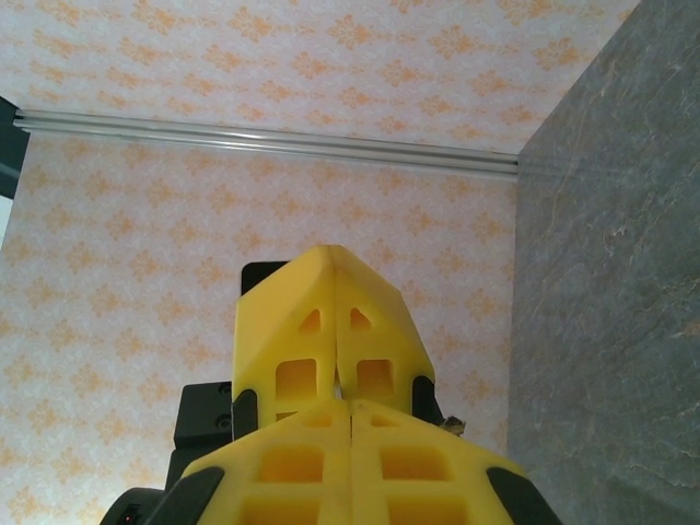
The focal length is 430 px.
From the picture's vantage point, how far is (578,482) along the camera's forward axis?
42.2cm

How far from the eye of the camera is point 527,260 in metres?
0.626

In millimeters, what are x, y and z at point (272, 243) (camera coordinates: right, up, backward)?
(-150, 29, -788)

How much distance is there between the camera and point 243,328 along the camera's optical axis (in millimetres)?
109

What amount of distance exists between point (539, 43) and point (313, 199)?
17.60 inches

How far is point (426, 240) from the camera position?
2.555ft

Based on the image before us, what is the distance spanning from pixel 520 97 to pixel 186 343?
67.4 cm

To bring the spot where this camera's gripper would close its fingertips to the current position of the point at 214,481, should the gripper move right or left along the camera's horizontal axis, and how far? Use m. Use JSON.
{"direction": "left", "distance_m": 0.020}

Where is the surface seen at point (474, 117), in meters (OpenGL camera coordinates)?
(0.187, 0.221, -0.665)

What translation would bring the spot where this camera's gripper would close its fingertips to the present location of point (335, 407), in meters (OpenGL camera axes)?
(-0.004, 0.006, 0.008)

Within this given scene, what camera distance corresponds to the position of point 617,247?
39.7 centimetres

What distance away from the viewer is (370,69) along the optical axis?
58.4 centimetres

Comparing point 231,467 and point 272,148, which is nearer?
point 231,467

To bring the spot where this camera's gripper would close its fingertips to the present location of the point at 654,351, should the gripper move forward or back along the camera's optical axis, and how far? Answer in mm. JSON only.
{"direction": "forward", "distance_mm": 237}

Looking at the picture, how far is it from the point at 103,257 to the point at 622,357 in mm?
826

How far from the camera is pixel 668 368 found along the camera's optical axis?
31.3 centimetres

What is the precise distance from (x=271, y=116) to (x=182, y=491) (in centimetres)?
75.0

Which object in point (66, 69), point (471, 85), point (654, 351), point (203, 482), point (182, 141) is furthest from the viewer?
point (182, 141)

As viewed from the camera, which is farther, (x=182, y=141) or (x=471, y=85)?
(x=182, y=141)

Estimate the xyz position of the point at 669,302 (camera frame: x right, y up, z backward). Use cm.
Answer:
(23.8, -3.3, -31.9)

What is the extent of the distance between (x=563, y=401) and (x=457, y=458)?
0.473 metres

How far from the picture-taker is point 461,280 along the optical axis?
30.03 inches

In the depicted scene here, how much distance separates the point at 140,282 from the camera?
2.570 feet

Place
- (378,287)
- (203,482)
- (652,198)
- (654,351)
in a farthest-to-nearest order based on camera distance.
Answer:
1. (652,198)
2. (654,351)
3. (378,287)
4. (203,482)

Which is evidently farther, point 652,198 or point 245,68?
point 245,68

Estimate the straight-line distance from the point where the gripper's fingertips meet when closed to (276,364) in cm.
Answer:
2.2

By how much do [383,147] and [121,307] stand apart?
1.839 ft
